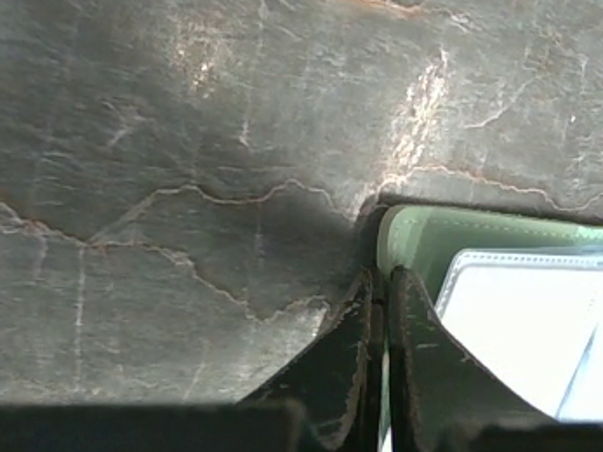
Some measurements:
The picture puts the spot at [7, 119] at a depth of 0.109 m.
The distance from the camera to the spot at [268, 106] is 0.125 m.
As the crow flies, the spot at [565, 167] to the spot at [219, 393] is 0.097 m.
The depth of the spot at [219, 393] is 0.148 m.
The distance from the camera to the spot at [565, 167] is 0.163 m.
